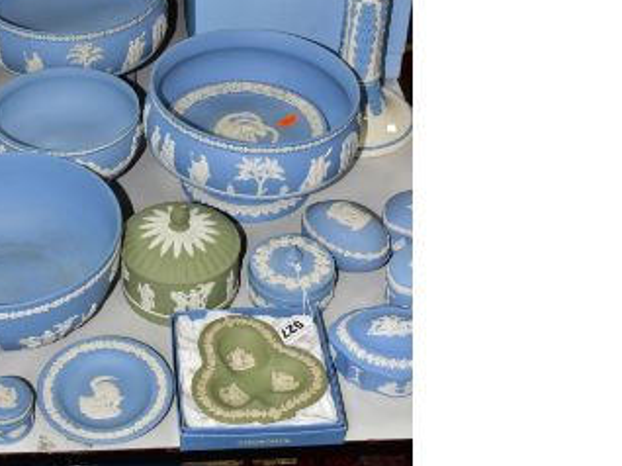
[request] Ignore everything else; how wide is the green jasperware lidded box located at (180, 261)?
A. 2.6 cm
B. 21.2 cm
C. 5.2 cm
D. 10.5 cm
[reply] D.
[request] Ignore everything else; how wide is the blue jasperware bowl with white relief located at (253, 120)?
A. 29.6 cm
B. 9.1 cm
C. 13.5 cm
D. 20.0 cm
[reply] D.
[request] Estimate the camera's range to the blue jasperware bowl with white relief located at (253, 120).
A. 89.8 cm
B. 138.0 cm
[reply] B.
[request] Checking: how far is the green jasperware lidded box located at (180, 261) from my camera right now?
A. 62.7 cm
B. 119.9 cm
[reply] B.
